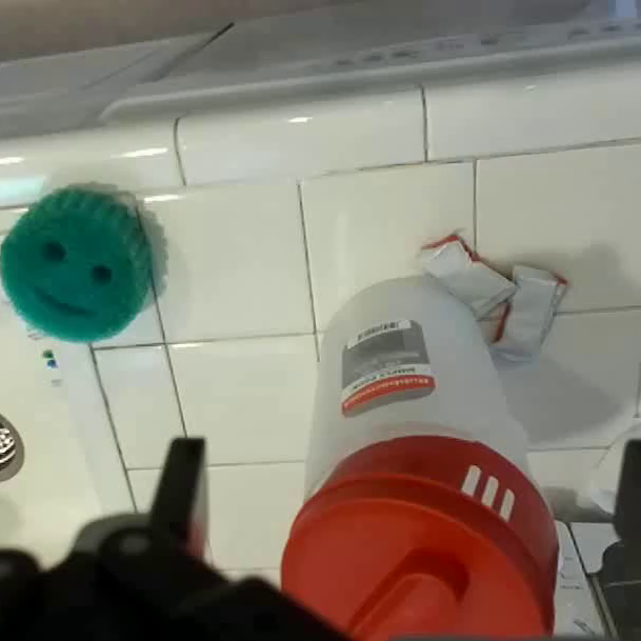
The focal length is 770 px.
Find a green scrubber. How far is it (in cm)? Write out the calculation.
Pixel: (76, 264)
Edge pixels: (25, 320), (139, 206)
Size in pixels = sqrt((139 - 25)**2 + (320 - 206)**2) = 161 px
Actual size ~ 10.7 cm
Distance from the camera = focal length * actual size / size in pixels = 770 * 10.7 / 161 = 51.2 cm
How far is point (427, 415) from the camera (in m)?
0.36
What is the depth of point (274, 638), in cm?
8.8
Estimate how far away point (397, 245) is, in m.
0.51
